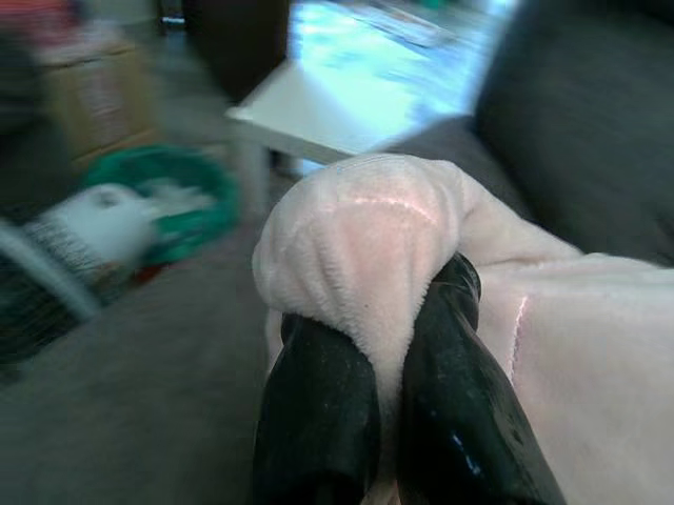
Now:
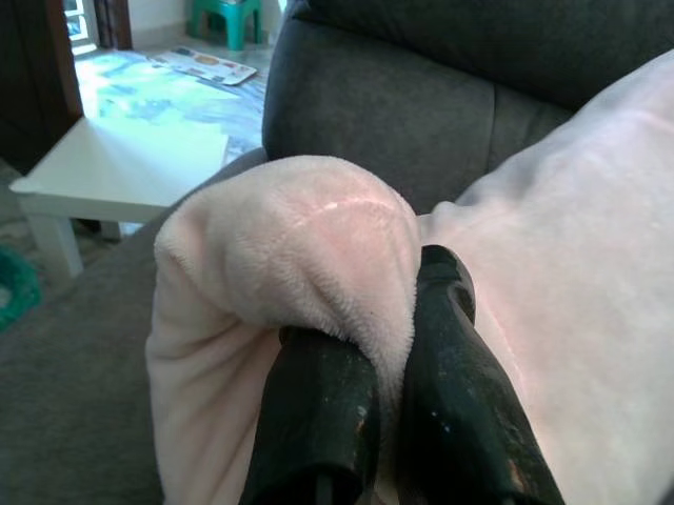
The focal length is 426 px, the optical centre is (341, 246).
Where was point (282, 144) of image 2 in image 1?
[491, 114]
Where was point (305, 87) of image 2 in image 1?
[536, 58]
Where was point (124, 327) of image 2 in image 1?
hidden
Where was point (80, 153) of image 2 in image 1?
[288, 91]
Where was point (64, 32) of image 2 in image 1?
out of view
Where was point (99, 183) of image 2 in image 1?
[298, 122]
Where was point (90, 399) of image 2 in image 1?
hidden
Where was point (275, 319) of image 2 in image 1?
on the gripper
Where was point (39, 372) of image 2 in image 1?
hidden
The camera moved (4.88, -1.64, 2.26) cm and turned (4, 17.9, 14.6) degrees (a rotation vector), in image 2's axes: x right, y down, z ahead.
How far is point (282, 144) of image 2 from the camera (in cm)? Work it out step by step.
Match in image 1: (491, 114)
Lens distortion: small
With the camera's turn undone = (491, 114) rotated by (-4, -17.9, -14.6) degrees = (321, 136)
Parallax in x = 321 - 282 = 39 px
Pixels from centre = 321 - 341 = -20 px
Depth = (focal length · move right - pixels from centre · move ahead) / parallax = (426 · 4.88 - (-20) · 2.26) / 39 = (2078.88 - (-45.2)) / 39 = 2124.08 / 39 = 54.5 cm
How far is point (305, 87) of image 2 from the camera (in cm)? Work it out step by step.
Match in image 1: (536, 58)
Lens distortion: small
With the camera's turn undone = (536, 58) rotated by (-4, -17.9, -14.6) degrees = (346, 81)
Parallax in x = 346 - 305 = 41 px
Pixels from centre = 346 - 341 = 5 px
Depth = (focal length · move right - pixels from centre · move ahead) / parallax = (426 · 4.88 - 5 · 2.26) / 41 = (2078.88 - 11.3) / 41 = 2067.58 / 41 = 50.4 cm
